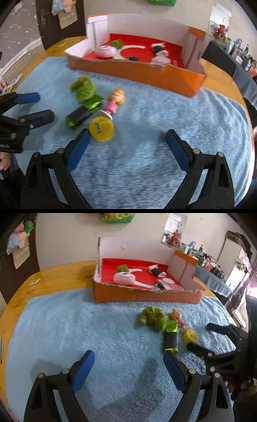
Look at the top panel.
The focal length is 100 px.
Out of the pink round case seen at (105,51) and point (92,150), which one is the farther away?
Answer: the pink round case seen at (105,51)
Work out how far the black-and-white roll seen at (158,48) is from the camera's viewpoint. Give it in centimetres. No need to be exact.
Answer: ~22 centimetres
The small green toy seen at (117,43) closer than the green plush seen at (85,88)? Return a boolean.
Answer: false
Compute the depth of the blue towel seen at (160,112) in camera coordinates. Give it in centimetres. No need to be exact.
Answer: ~14 centimetres
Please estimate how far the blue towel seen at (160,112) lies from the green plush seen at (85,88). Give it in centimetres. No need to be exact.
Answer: ~12 centimetres
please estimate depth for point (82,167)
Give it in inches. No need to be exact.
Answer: ~4 inches
